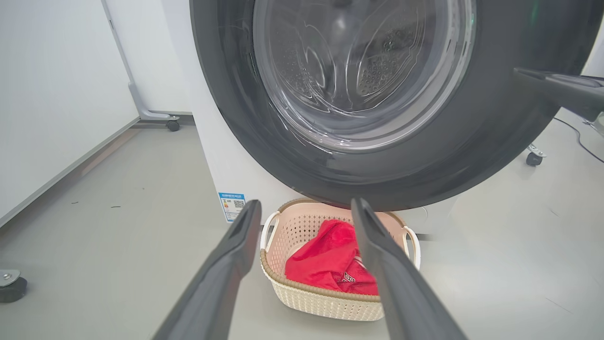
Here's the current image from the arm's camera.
> Estimate, in the real 3D scene, the distance from the spot at pixel (136, 307) to the spot at pixel (255, 58).
A string stretched from the spot at pixel (136, 307) to the spot at pixel (255, 58) would measure 508mm.
> Estimate, in the real 3D scene, the distance from the spot at pixel (464, 243) to the spot at pixel (146, 184).
A string stretched from the spot at pixel (464, 243) to the spot at pixel (146, 184) would measure 979mm.
> Estimate, in the real 3D scene, the distance from the spot at pixel (251, 314) to the spot at pixel (139, 50).
A string stretched from the spot at pixel (251, 314) to the spot at pixel (139, 50) would measure 1016mm.
> What's the range from the camera to the spot at pixel (139, 50)?
Seen from the camera, the spot at pixel (139, 50) lies at a depth of 856mm.
> The spot at pixel (251, 314) or the spot at pixel (146, 184), which one's closer?
Of the spot at pixel (146, 184) and the spot at pixel (251, 314), the camera is closer to the spot at pixel (251, 314).
> Is it the spot at pixel (464, 243) or the spot at pixel (277, 260) that's farther from the camera?
Of the spot at pixel (464, 243) and the spot at pixel (277, 260), the camera is farther from the spot at pixel (464, 243).
> please estimate depth for the spot at pixel (255, 58)
The picture puts the spot at pixel (255, 58) at a depth of 386mm.
